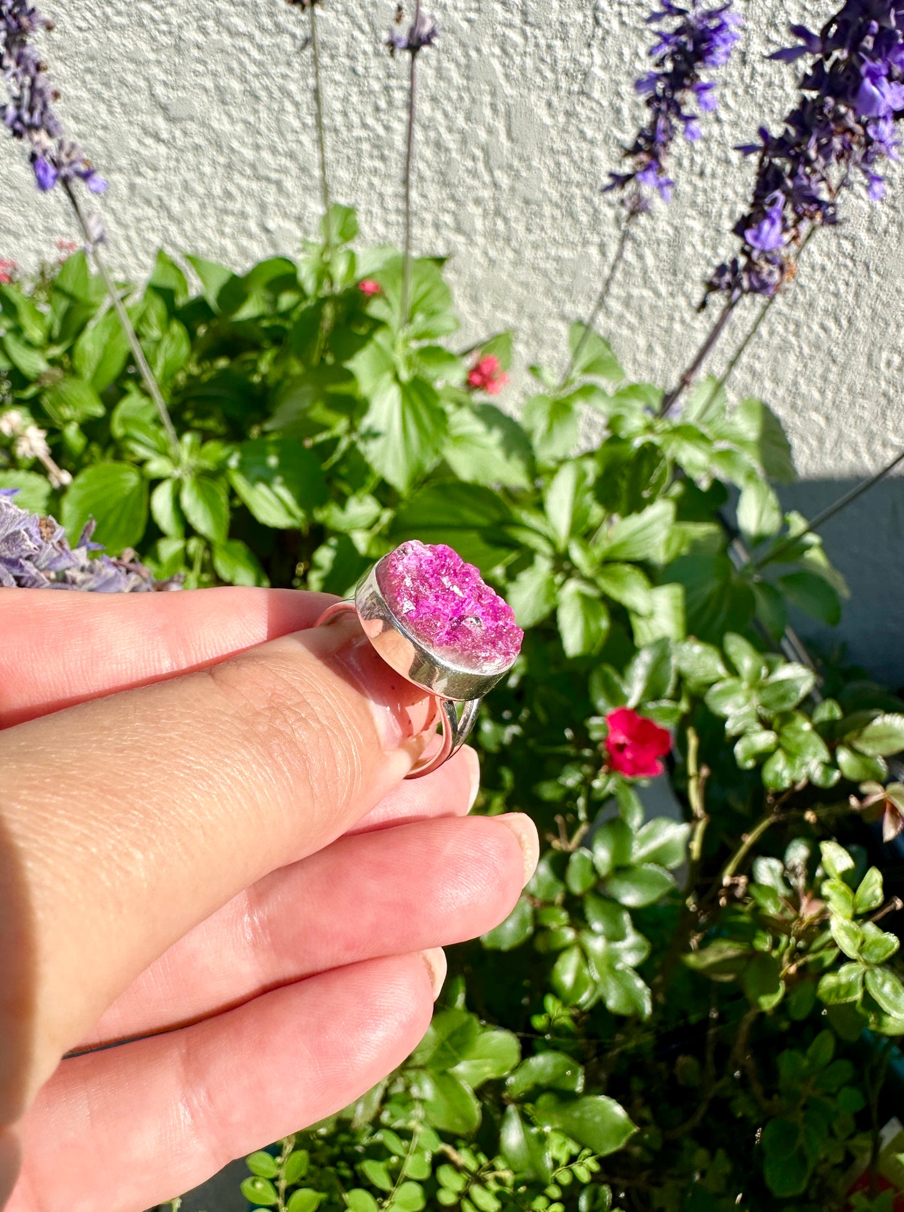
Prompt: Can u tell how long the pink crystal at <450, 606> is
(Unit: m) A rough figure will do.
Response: Approx. 0.02 m

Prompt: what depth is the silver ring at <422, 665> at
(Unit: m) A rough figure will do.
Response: Approx. 0.12 m

